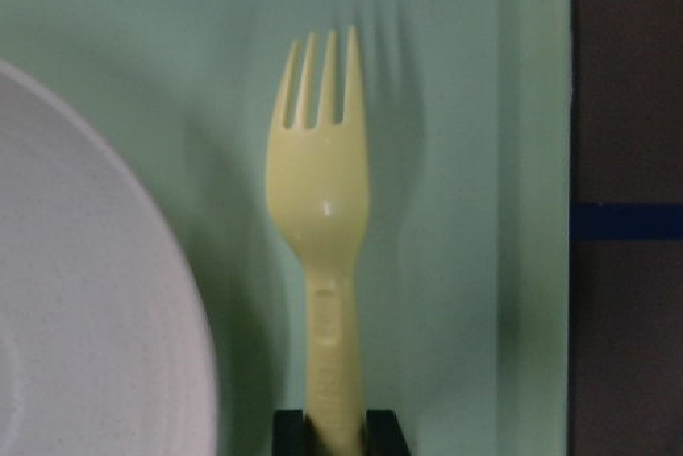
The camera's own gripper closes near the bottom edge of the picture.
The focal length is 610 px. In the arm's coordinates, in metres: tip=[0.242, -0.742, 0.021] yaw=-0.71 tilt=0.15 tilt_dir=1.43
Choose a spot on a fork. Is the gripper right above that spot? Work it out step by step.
Fork: pixel (317, 161)
Where the gripper would land: (335, 450)
Gap right in the image ≈ -0.002 m
Gap up in the image ≈ 0.075 m
Image right, in the arm's axes = (cos(yaw), sin(yaw)) = (cos(-0.71), sin(-0.71)) = (0.758, -0.652)
Image up, in the arm's axes = (-sin(yaw), cos(yaw)) = (0.652, 0.758)
Move = gap right × image right + gap up × image up = -0.002 × (0.758, -0.652) + 0.075 × (0.652, 0.758) = (0.047, 0.058) m
New position = tip + move = (0.242, -0.742) + (0.047, 0.058) = (0.289, -0.684) m
Length of the move = √(0.047² + 0.058²) = 0.075 m
Lined up (within 0.02 m)? 0.075 ≥ 0.02, so no
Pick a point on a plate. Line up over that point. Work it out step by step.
Plate: pixel (42, 398)
Where the gripper would land: (335, 450)
Gap right in the image ≈ -0.082 m
Gap up in the image ≈ 0.013 m
Image right, in the arm's axes = (cos(yaw), sin(yaw)) = (cos(-0.71), sin(-0.71)) = (0.758, -0.652)
Image up, in the arm's axes = (-sin(yaw), cos(yaw)) = (0.652, 0.758)
Move = gap right × image right + gap up × image up = -0.082 × (0.758, -0.652) + 0.013 × (0.652, 0.758) = (-0.054, 0.063) m
New position = tip + move = (0.242, -0.742) + (-0.054, 0.063) = (0.188, -0.679) m
Length of the move = √((-0.054)² + 0.063²) = 0.083 m
Lined up already (within 0.02 m)? 0.083 ≥ 0.02, so no
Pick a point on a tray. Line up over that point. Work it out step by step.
Tray: pixel (159, 20)
Where the gripper would land: (335, 450)
Gap right in the image ≈ -0.045 m
Gap up in the image ≈ 0.117 m
Image right, in the arm's axes = (cos(yaw), sin(yaw)) = (cos(-0.71), sin(-0.71)) = (0.758, -0.652)
Image up, in the arm's axes = (-sin(yaw), cos(yaw)) = (0.652, 0.758)
Move = gap right × image right + gap up × image up = -0.045 × (0.758, -0.652) + 0.117 × (0.652, 0.758) = (0.042, 0.118) m
New position = tip + move = (0.242, -0.742) + (0.042, 0.118) = (0.284, -0.624) m
Length of the move = √(0.042² + 0.118²) = 0.125 m
Lined up already (within 0.02 m)? 0.125 ≥ 0.02, so no
